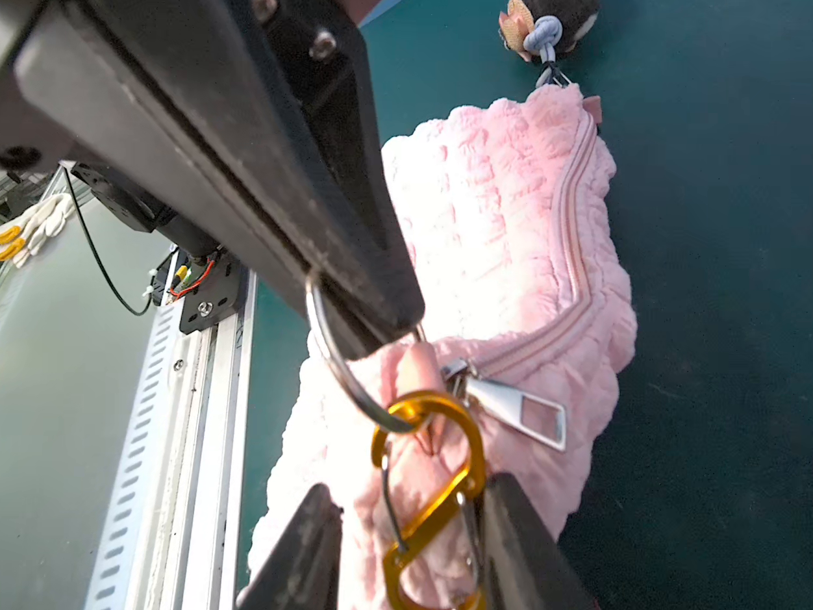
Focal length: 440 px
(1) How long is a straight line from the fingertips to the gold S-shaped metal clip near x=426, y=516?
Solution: My estimate: 0.6 centimetres.
